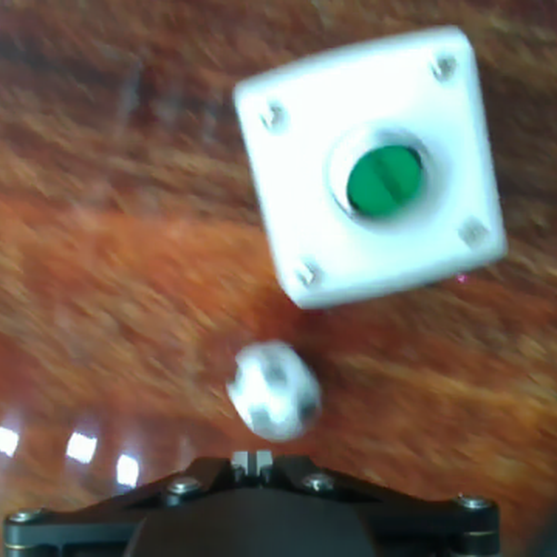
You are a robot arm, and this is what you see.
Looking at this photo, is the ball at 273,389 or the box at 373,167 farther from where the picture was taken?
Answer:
The ball.
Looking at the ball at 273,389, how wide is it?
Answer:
About 0.043m.
